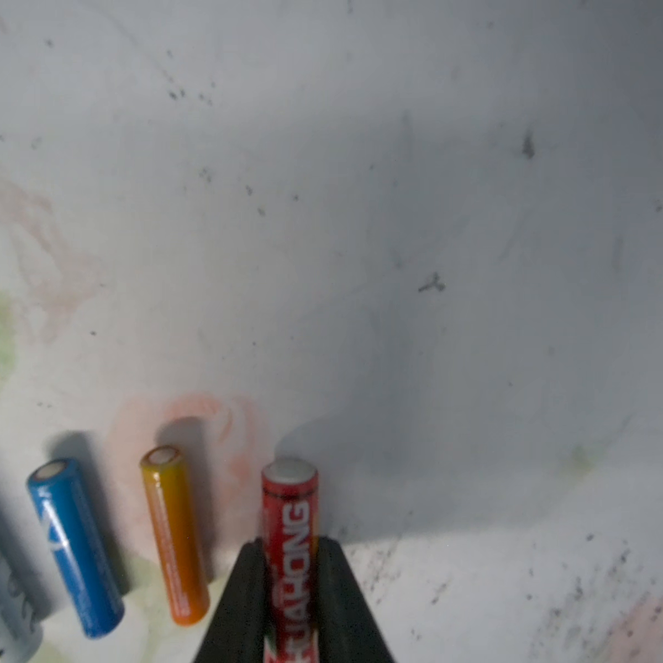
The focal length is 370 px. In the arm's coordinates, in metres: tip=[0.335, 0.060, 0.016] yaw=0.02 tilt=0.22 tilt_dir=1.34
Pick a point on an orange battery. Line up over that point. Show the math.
Orange battery: pixel (163, 468)
Spot straight below the gripper: (280, 552)
Gap right in the image ≈ -0.026 m
Gap up in the image ≈ 0.027 m
Image right, in the arm's axes = (cos(yaw), sin(yaw)) = (cos(0.02), sin(0.02)) = (1.000, 0.020)
Image up, in the arm's axes = (-sin(yaw), cos(yaw)) = (-0.020, 1.000)
Move = gap right × image right + gap up × image up = -0.026 × (1.000, 0.020) + 0.027 × (-0.020, 1.000) = (-0.027, 0.026) m
Goal = tip + move = (0.335, 0.060) + (-0.027, 0.026) = (0.308, 0.086) m
Length of the move = √((-0.027)² + 0.026²) = 0.037 m
Lined up before the move (within 0.02 m)? 0.037 ≥ 0.02, so no
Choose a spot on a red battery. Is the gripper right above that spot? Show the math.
Red battery: pixel (285, 569)
Spot straight below the gripper: (280, 552)
Gap right in the image ≈ 0.000 m
Gap up in the image ≈ 0.005 m (measured parallel to the ground, though from here the point appears below the landing spot)
Image right, in the arm's axes = (cos(yaw), sin(yaw)) = (cos(0.02), sin(0.02)) = (1.000, 0.020)
Image up, in the arm's axes = (-sin(yaw), cos(yaw)) = (-0.020, 1.000)
Move = gap right × image right + gap up × image up = 0.000 × (1.000, 0.020) + 0.005 × (-0.020, 1.000) = (0.000, 0.005) m
Goal = tip + move = (0.335, 0.060) + (0.000, 0.005) = (0.335, 0.065) m
Length of the move = √(0.000² + 0.005²) = 0.005 m
Lined up (within 0.02 m)? 0.005 < 0.02, so yes
